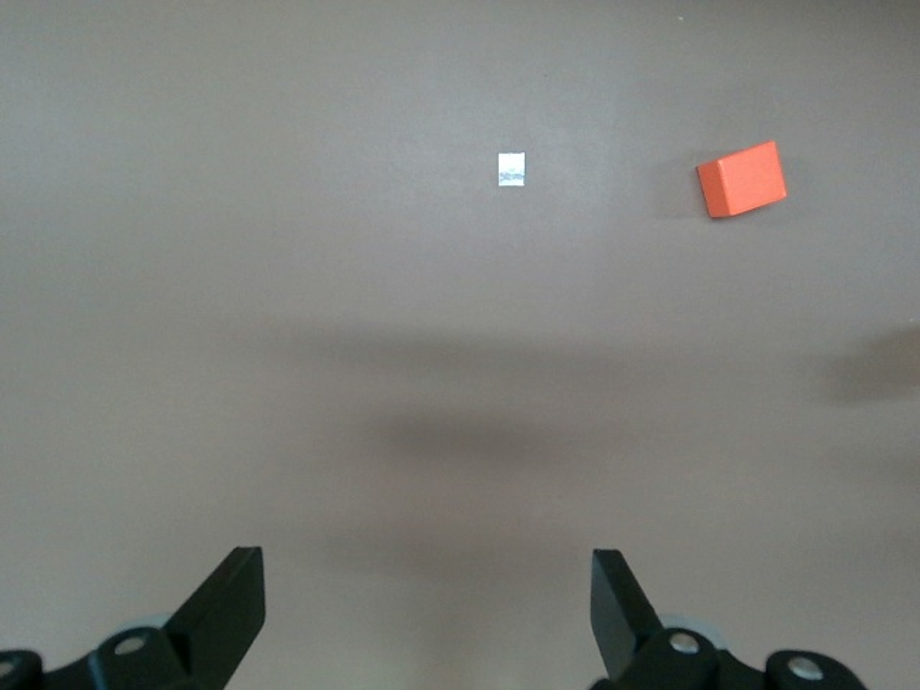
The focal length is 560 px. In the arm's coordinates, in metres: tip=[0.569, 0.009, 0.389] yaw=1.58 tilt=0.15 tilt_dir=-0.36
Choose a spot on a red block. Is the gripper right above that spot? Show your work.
Red block: pixel (742, 180)
Going straight down, the gripper lands at: (475, 323)
Gap right in the image ~ 0.229 m
Gap up in the image ~ 0.130 m
Image right, in the arm's axes = (cos(yaw), sin(yaw)) = (cos(1.58), sin(1.58)) = (-0.009, 1.000)
Image up, in the arm's axes = (-sin(yaw), cos(yaw)) = (-1.000, -0.009)
Move = gap right * image right + gap up * image up = 0.229 * (-0.009, 1.000) + 0.130 * (-1.000, -0.009) = (-0.132, 0.228) m
Target = tip + move = (0.569, 0.009) + (-0.132, 0.228) = (0.437, 0.237) m
Distance to move = sqrt((-0.132)**2 + 0.228**2) = 0.263 m
Lined up (within 0.02 m)? 0.263 >= 0.02, so no
